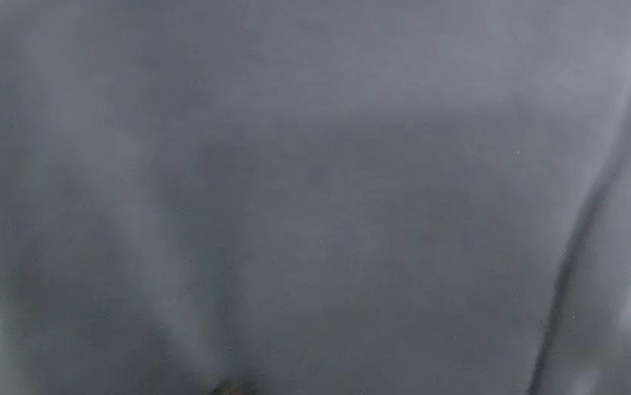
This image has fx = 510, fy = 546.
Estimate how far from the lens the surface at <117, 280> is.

10.1 cm

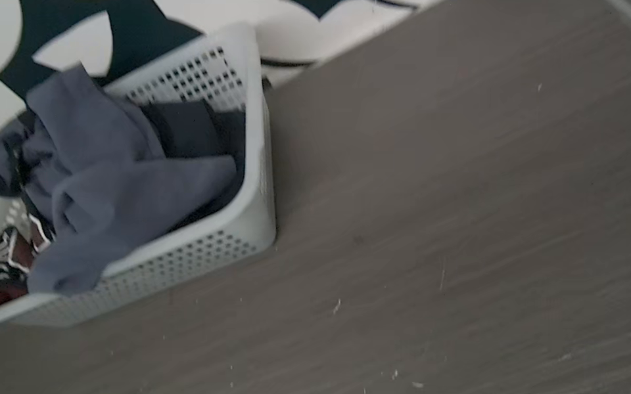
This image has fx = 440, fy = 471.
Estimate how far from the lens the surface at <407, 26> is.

54.0 cm

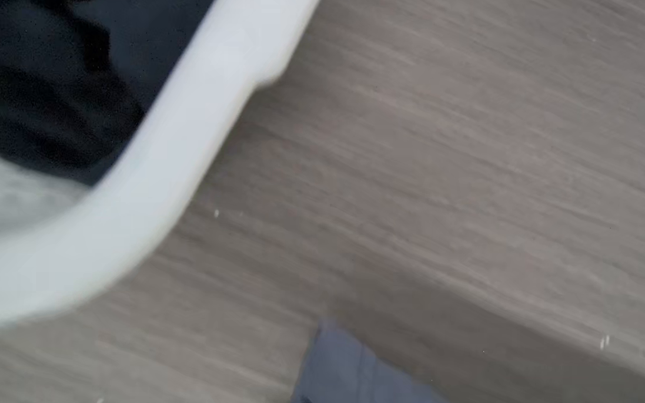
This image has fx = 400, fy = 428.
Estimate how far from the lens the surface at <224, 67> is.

8.6 cm

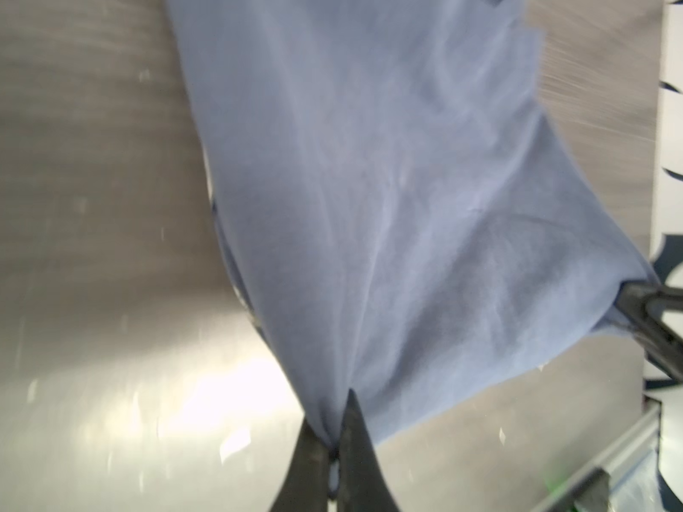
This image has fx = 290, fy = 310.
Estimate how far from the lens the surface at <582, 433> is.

36.5 cm

